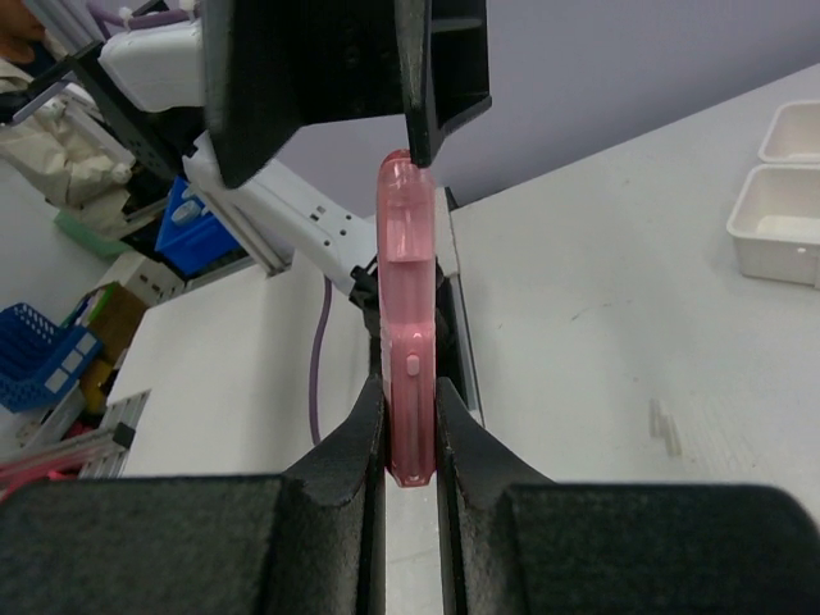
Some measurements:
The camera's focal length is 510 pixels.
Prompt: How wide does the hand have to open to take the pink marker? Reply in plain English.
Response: Around 12 mm, I'd say.

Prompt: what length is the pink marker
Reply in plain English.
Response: Around 78 mm, longest side.

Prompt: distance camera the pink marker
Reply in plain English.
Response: Its depth is about 111 mm.

